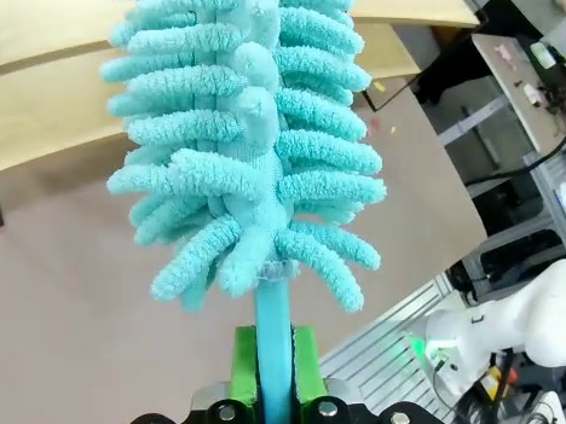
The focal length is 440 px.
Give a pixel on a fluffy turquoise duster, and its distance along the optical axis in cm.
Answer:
(246, 123), 9.1 cm

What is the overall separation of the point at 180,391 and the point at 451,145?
100.56 inches

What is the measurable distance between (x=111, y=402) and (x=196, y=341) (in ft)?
0.51

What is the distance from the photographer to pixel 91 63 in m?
0.52

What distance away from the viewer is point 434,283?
1.07m

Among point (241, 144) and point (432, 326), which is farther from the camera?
point (432, 326)

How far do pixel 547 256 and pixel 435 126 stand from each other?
107.2 centimetres

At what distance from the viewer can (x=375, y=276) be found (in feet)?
2.69

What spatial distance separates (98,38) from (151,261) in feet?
1.23

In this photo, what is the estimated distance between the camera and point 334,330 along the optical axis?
736mm

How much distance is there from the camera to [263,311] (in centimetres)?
11.6

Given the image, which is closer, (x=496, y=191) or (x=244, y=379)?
(x=244, y=379)

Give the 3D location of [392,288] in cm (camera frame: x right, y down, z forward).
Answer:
(21.5, 14.7, 83.1)

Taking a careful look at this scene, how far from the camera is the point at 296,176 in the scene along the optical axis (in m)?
0.10

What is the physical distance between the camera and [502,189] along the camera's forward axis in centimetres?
237.5

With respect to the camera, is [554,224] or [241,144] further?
[554,224]

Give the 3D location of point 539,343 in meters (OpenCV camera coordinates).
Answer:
(0.483, 0.237, 0.697)

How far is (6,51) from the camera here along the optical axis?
0.948ft
